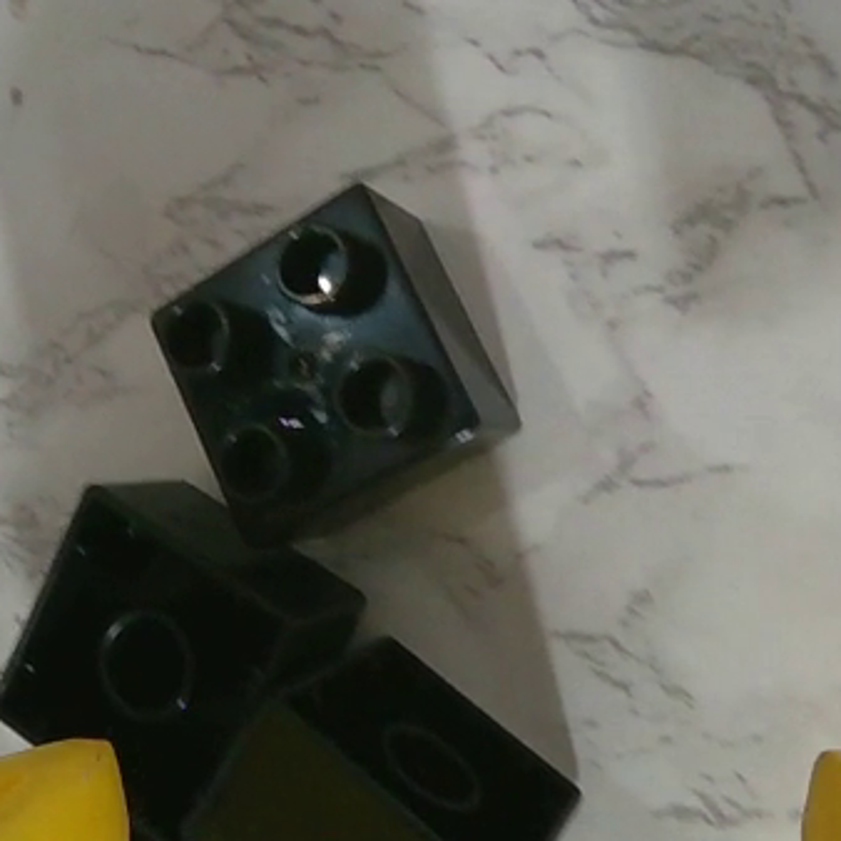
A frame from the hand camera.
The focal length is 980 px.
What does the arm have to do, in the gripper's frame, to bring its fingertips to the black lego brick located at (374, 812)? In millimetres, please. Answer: left 9mm; down 1mm; back 1mm
